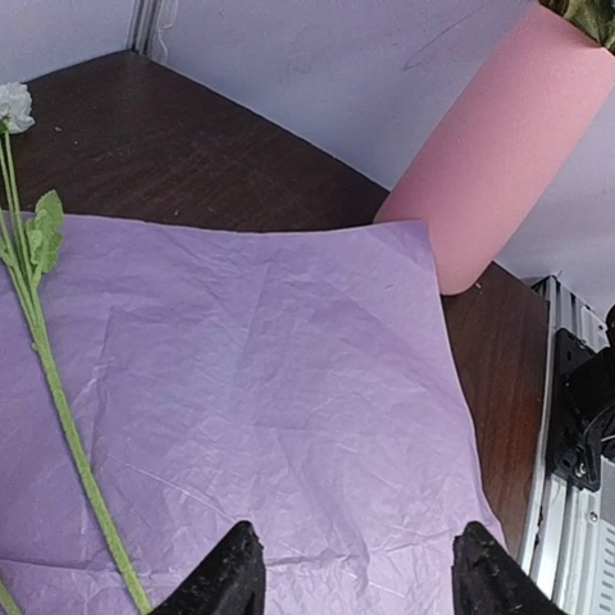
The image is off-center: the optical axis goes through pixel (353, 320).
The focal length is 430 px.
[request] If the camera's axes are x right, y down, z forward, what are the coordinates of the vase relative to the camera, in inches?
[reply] 4.8, -6.0, 11.0
